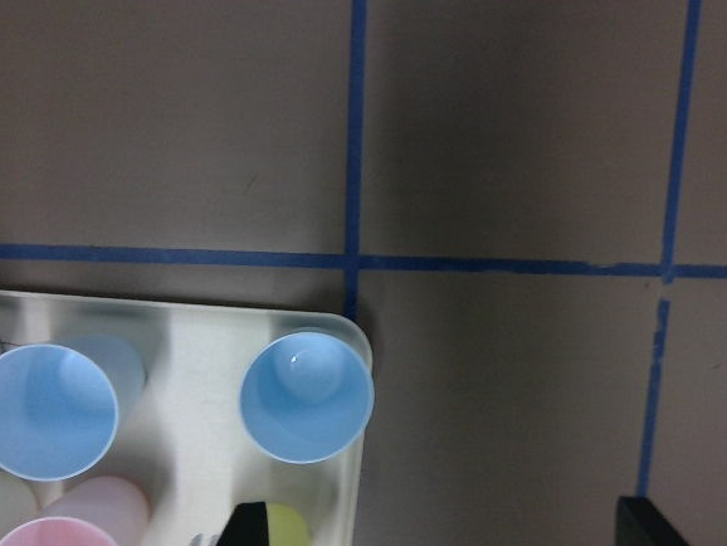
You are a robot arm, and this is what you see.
(1) Could you work out how far sideways the hand must move to line up with the cup at column 61, row 396? In centimeters, please. Tell me briefly.
Solution: Something like 23.5 cm to the left.
(2) gripper pushed 40 cm where it points... still short of the cup at column 61, row 396? (Y/N)
Solution: N.
